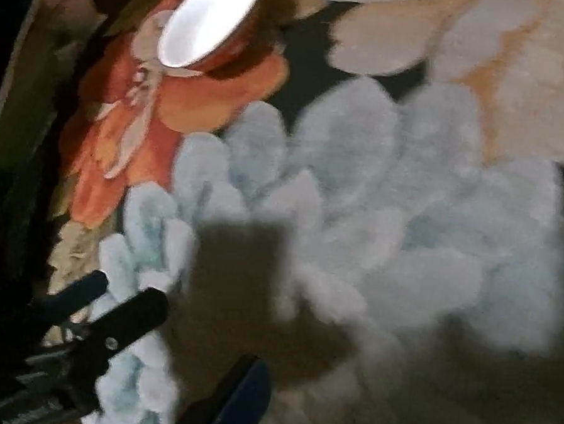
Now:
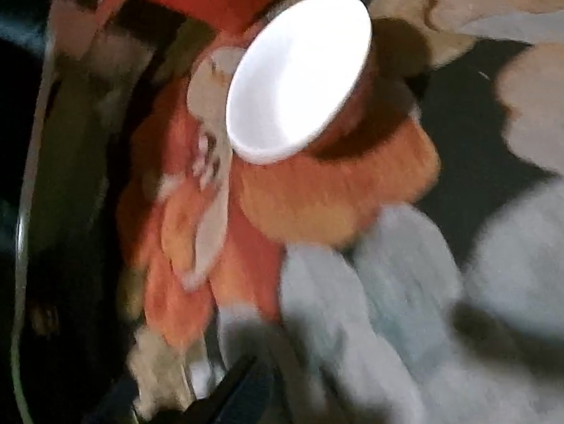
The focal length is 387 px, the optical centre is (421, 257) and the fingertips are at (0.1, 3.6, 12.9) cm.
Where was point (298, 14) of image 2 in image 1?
out of view
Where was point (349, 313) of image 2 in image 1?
[215, 173]
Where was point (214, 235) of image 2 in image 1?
[135, 136]
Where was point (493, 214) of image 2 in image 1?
[312, 101]
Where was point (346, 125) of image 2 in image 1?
[231, 50]
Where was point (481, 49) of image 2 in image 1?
[329, 7]
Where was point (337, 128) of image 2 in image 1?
[224, 52]
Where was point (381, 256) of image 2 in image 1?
[241, 133]
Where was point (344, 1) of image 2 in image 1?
out of view
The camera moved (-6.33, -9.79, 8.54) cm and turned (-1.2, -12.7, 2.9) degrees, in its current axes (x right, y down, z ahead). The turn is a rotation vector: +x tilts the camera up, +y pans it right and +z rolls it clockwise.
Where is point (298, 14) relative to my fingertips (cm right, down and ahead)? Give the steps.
In image 1: out of view, so can't triangulate
Depth: about 19.9 cm
Right of the camera: about -7.7 cm
Down from the camera: about -15.2 cm
From the fingertips = (right, down, depth) - fingertips = (-7.7, -15.2, 19.9) - (0.1, 3.6, 12.9) = (-7.8, -18.8, 7.0) cm
Between the fingers? no
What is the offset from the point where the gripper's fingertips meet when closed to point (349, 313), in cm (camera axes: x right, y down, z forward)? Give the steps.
In image 1: (215, 173)
Lens distortion: too large to triangulate
Depth: about 21.4 cm
Right of the camera = (x - centre x) * depth / focal length = (349 - 421) * 21.4 / 387 = -4.0 cm
Down from the camera = (y - centre y) * depth / focal length = (313 - 257) * 21.4 / 387 = 3.1 cm
From the fingertips = (right, down, depth) - fingertips = (-4.0, 3.1, 21.4) - (0.1, 3.6, 12.9) = (-4.1, -0.5, 8.5) cm
Between the fingers? no
